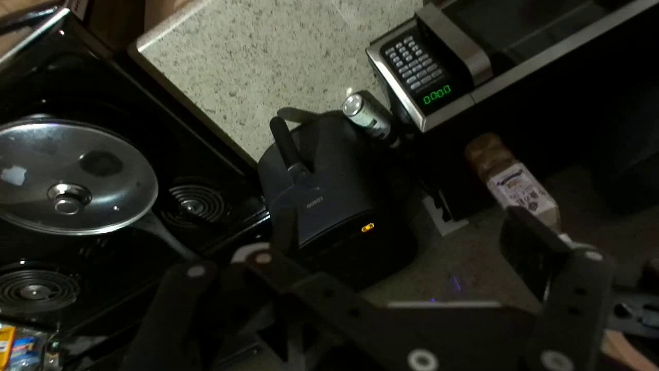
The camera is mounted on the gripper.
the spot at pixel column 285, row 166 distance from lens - 31.3 inches
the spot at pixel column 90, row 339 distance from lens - 42.7 inches
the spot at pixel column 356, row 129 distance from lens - 33.2 inches
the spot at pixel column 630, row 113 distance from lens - 24.7 inches
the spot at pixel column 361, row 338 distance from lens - 3.0 inches
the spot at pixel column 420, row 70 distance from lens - 25.2 inches
